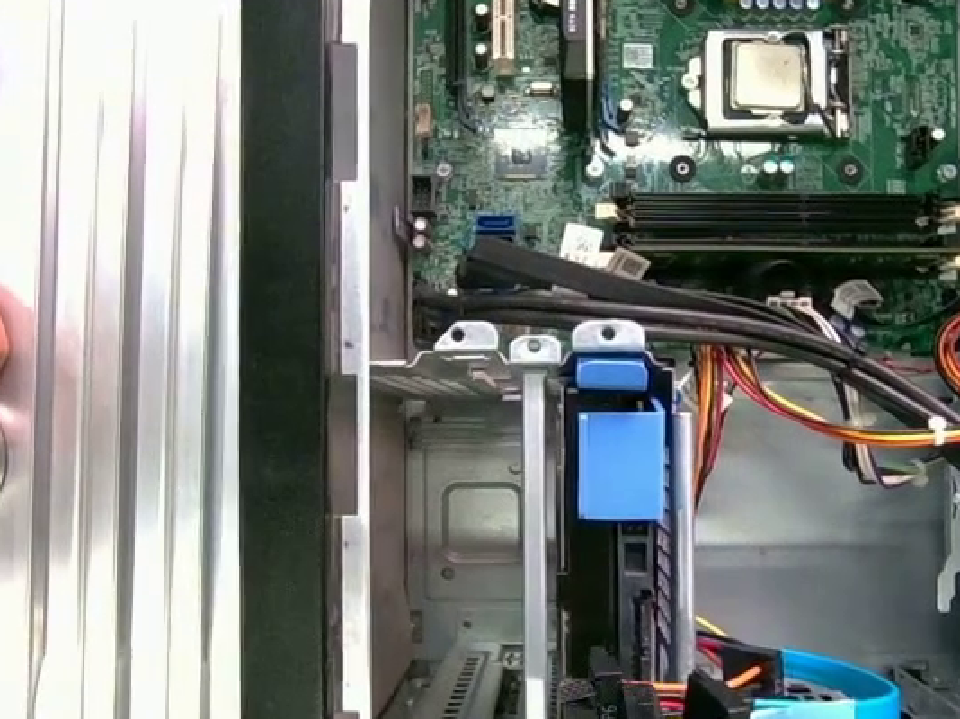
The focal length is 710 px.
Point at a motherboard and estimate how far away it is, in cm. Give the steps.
Position in the image: (759, 144)
Edge pixels: (412, 171), (959, 171)
Apparent size = 959 - 412 = 547 px
True size ≈ 24.3 cm
Distance from the camera = focal length * true size / apparent size = 710 * 24.3 / 547 = 31.5 cm
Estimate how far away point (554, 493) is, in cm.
17.9
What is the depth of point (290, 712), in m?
0.15
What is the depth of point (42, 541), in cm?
32.7
